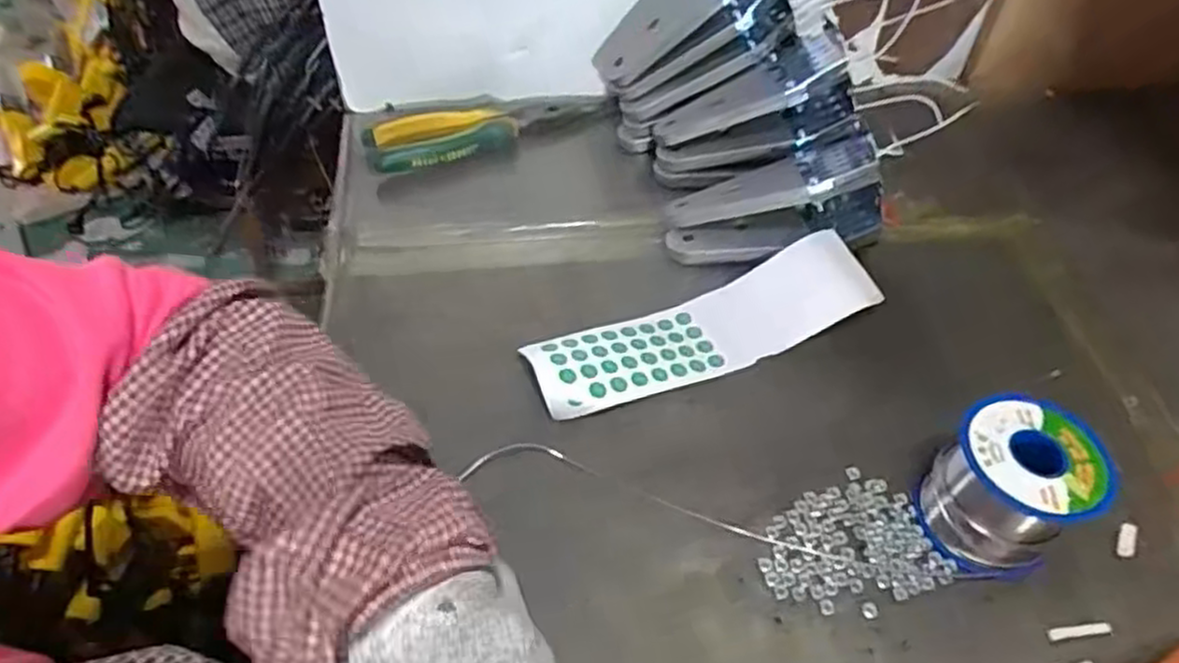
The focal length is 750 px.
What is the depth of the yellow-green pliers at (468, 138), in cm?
58.8
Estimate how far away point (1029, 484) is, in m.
0.332
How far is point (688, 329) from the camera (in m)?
0.429
